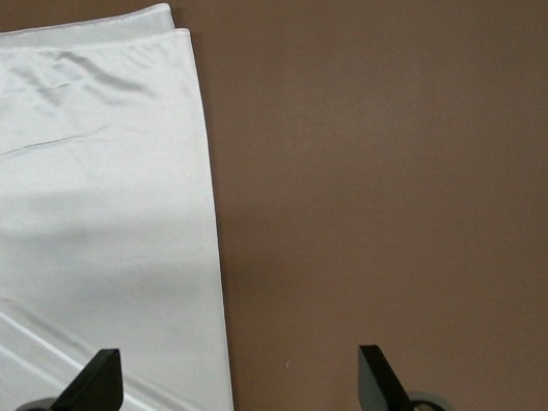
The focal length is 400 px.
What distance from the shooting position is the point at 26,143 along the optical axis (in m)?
0.612

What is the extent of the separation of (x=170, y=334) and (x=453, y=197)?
0.489 metres

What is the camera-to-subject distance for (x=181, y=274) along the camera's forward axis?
2.067 ft

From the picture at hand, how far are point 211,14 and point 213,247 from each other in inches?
13.70

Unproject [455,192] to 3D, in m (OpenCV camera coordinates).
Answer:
(0.272, -0.019, 0.605)

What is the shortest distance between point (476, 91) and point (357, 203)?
237mm

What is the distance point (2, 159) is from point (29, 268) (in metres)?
0.177

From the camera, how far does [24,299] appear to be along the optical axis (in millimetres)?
642

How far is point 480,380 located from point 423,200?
30.5 cm

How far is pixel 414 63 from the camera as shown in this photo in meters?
0.585

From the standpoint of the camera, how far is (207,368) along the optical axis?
2.120ft

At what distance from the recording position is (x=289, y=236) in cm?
61.9

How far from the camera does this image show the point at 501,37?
57.7 cm

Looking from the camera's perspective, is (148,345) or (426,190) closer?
(426,190)

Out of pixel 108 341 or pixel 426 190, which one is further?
pixel 108 341

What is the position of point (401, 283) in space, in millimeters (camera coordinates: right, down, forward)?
(197, 121, 623)

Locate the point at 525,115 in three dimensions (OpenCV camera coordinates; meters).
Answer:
(0.368, -0.131, 0.589)

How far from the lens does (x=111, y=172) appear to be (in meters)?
0.614

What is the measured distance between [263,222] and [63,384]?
43.0 cm

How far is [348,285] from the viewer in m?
0.626
